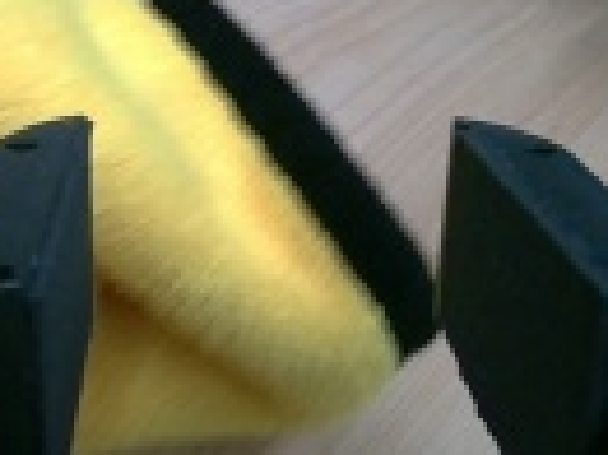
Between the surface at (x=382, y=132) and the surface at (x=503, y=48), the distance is 0.051 m.
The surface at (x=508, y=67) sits 0.250 m from the camera.
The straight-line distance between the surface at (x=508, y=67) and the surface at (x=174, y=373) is 0.136 m.
